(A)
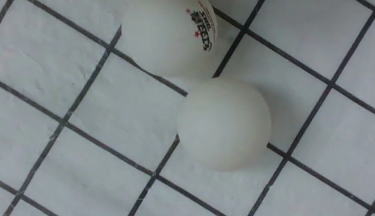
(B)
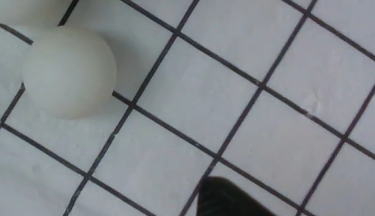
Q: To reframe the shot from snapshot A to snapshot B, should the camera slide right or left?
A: Right.
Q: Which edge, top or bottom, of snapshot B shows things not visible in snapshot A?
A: Bottom.
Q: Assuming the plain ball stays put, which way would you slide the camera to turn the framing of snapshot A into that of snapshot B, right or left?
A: Right.
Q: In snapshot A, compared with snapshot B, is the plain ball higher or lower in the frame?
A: Lower.
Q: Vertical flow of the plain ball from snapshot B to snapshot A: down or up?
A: Down.
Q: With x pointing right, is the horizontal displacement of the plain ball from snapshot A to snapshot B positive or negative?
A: Negative.
